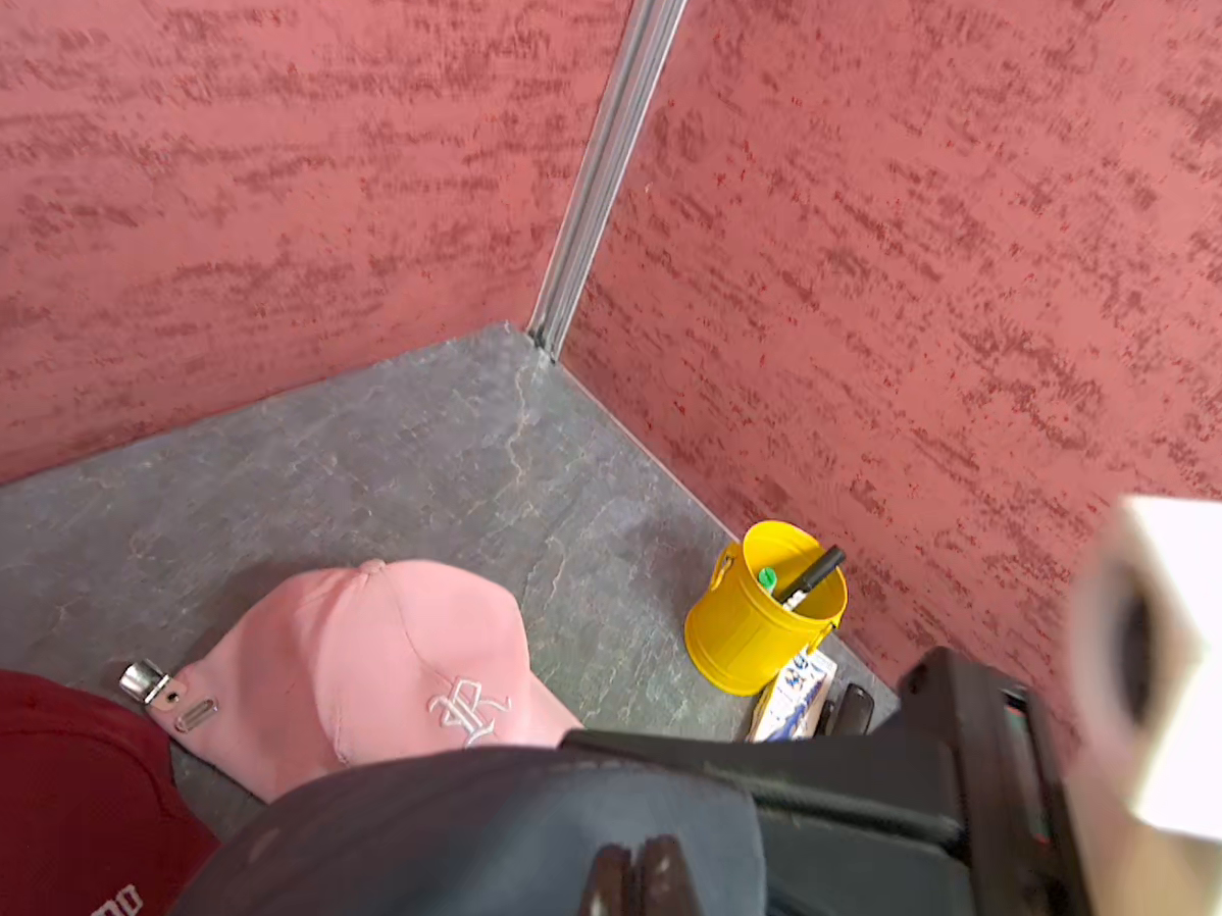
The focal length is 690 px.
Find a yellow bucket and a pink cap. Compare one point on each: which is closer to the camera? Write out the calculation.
Yellow bucket: at (743, 637), depth: about 56.0 cm
Pink cap: at (375, 662), depth: about 42.4 cm
Compare the depths: 42.4 < 56.0
Closer to the camera: pink cap
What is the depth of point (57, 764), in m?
0.305
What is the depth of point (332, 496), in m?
0.566
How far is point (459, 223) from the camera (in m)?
0.643
